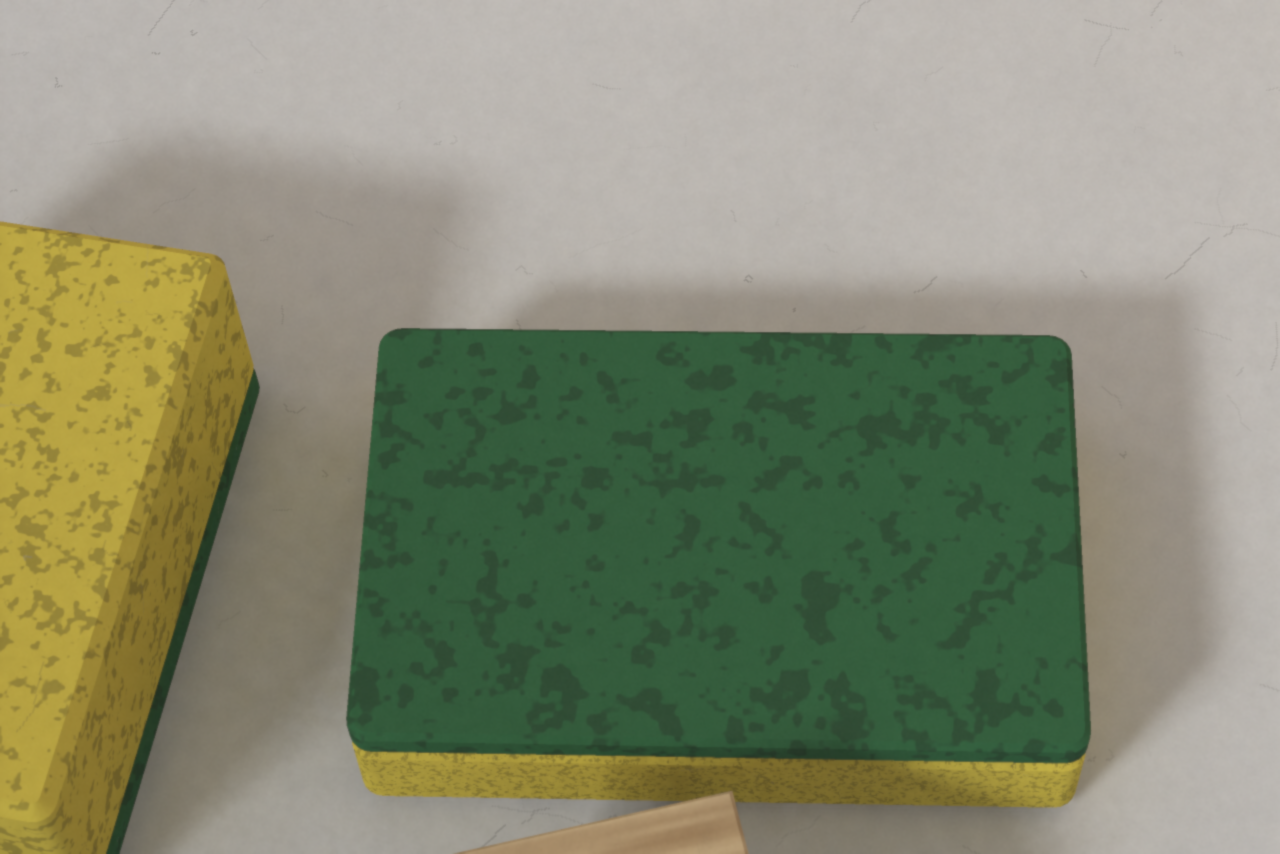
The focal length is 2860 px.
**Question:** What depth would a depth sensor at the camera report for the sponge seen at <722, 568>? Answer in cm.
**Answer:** 43.1 centimetres

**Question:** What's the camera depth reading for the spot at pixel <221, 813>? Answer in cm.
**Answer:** 43.9 centimetres

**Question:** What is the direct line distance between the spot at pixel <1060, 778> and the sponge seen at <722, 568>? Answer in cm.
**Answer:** 5.9 centimetres

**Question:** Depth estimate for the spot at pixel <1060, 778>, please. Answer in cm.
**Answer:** 42.4 centimetres

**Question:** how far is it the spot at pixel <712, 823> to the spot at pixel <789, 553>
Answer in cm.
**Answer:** 5.4 centimetres

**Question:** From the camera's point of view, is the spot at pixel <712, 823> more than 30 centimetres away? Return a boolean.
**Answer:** true

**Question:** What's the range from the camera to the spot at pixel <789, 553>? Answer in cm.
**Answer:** 43.1 centimetres

